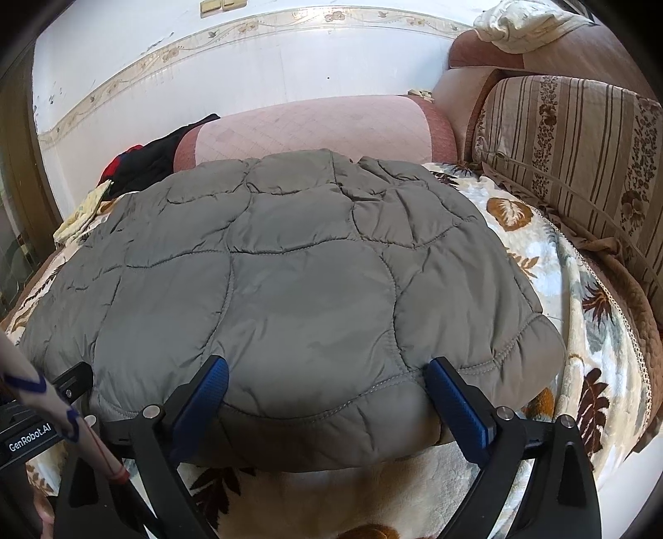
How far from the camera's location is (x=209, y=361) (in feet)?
0.324

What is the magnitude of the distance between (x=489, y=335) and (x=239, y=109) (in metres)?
0.942

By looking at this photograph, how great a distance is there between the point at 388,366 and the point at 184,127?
95.2 centimetres

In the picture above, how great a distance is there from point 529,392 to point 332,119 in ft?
2.145

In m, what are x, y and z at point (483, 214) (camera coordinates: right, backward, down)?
(0.239, -0.326, -0.110)

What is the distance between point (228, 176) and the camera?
0.233 meters

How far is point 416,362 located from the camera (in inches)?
4.27

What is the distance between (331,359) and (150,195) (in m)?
0.278

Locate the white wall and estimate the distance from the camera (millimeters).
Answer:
[249, 78], 616 millimeters

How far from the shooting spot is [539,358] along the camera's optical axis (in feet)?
0.338

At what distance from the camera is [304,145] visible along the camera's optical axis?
54.3 cm

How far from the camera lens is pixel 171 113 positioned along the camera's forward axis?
63.6 cm

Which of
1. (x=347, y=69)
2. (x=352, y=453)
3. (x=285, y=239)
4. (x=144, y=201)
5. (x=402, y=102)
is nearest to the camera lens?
(x=352, y=453)

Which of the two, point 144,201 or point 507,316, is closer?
point 507,316

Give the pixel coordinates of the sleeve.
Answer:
[63, 407]

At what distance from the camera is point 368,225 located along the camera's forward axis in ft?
0.576

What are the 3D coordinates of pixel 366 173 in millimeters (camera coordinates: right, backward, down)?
(41, -248, -119)

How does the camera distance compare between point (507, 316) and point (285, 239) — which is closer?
point (507, 316)

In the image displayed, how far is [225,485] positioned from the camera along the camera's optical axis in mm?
117
